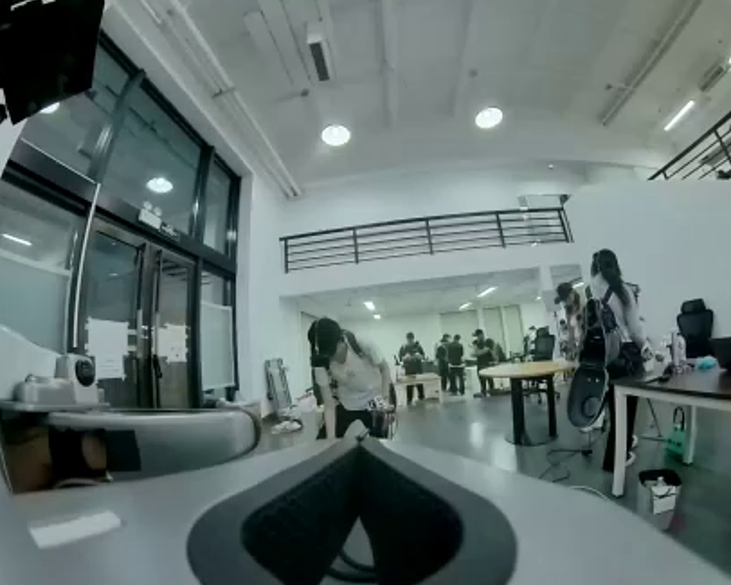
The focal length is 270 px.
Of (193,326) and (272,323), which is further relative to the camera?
(272,323)

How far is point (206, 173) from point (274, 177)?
6.155ft

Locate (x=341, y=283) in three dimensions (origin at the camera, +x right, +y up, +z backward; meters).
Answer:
(-0.478, 0.179, -5.321)

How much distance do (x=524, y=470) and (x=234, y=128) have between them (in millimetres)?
5832

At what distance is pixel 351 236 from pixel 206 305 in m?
3.09

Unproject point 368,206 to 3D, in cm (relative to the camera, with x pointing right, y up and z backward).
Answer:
(5.7, 186.4, -573.9)

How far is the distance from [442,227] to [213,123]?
4450 mm

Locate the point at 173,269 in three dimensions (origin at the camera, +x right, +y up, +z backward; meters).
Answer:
(-2.385, 0.310, -2.993)

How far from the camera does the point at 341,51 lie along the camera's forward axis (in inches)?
145.04

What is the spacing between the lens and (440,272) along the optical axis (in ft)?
16.63

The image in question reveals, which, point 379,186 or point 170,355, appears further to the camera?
point 379,186

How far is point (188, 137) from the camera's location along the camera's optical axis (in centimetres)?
340.0

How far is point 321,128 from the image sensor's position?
16.850 ft

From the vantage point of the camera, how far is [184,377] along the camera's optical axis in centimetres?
295.9

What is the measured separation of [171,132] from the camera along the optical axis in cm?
305.6

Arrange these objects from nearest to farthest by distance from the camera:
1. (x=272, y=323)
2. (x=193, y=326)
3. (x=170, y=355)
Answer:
(x=170, y=355), (x=193, y=326), (x=272, y=323)

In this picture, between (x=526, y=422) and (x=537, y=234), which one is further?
(x=537, y=234)

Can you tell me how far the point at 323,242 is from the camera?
5.63m

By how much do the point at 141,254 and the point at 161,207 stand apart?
811 millimetres

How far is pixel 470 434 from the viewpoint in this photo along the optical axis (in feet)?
9.40

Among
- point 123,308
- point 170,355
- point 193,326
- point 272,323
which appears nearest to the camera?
point 123,308

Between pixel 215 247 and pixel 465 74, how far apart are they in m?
5.37

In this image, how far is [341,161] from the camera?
224.97 inches
